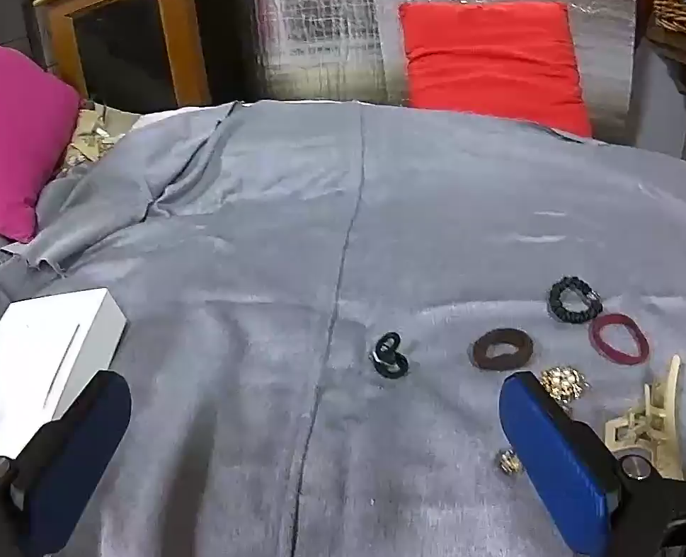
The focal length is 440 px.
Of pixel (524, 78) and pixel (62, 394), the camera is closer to pixel (62, 394).
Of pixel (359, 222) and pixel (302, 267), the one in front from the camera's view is pixel (302, 267).
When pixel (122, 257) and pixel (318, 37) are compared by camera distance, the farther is pixel (318, 37).
